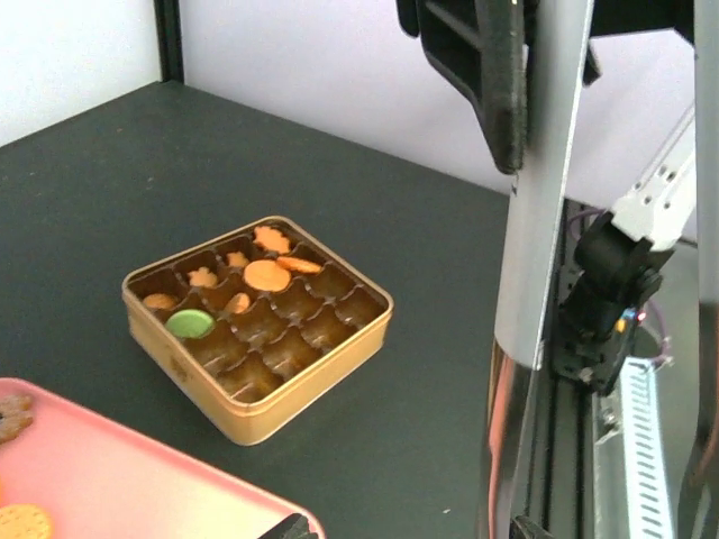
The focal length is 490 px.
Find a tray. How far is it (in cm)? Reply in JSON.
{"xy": [278, 353], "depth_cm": 42.1}
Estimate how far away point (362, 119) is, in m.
0.850
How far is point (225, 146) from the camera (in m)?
0.724
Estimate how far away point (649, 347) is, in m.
0.583
